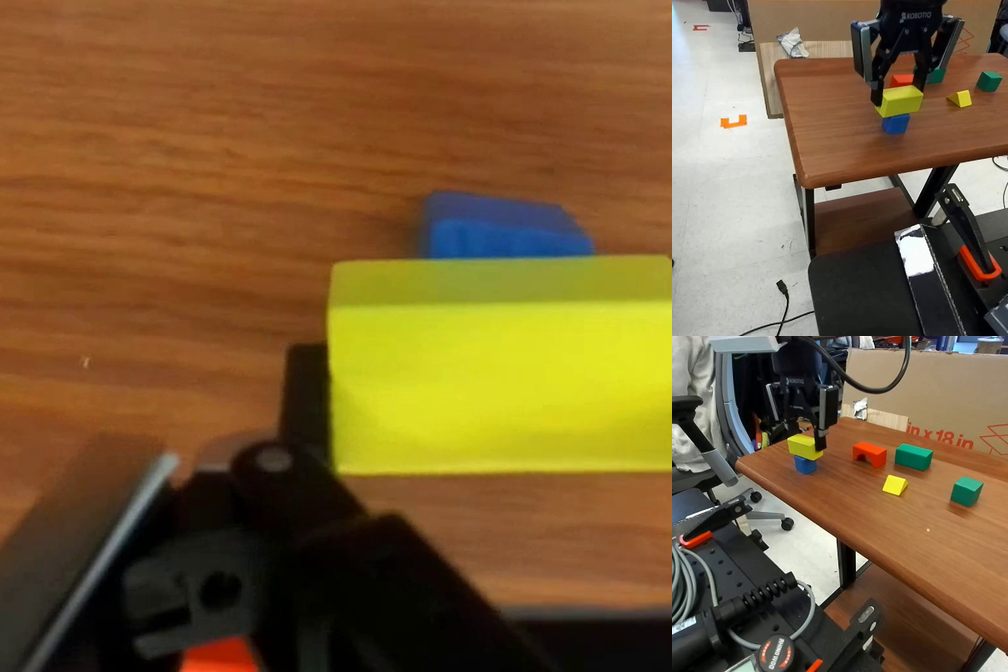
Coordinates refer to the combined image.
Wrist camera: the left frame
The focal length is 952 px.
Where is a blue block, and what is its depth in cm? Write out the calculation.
Position in the image: (503, 227)
Edge pixels: (422, 225), (579, 225)
Size in pixels = 579 - 422 = 157 px
Real size: about 3.1 cm
Distance = focal length * real size / size in pixels = 952 * 3.1 / 157 = 18.8 cm
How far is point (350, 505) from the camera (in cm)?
11.1
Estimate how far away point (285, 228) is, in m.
0.209
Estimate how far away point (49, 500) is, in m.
0.111
